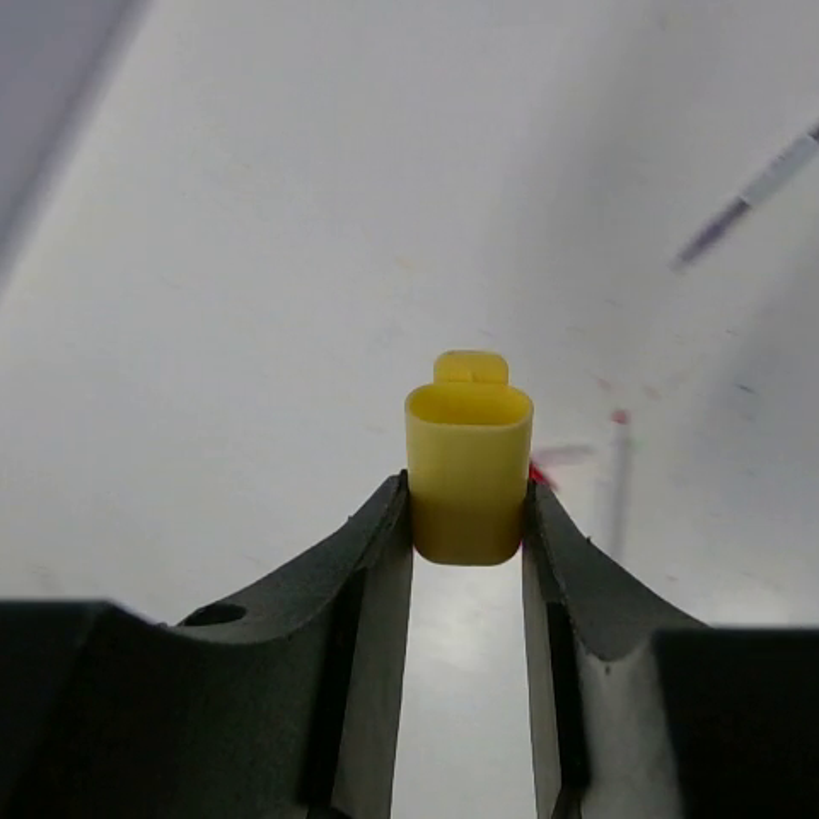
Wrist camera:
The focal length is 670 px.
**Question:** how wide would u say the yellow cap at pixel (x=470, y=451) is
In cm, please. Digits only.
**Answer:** 2.4

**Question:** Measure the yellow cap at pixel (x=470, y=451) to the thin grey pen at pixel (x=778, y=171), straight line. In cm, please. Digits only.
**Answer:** 33.0

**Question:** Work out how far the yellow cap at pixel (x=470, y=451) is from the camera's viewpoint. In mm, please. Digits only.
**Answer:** 123

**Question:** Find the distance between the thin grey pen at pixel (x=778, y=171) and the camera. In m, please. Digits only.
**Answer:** 0.372

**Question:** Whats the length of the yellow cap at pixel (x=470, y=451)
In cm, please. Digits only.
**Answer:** 4.4

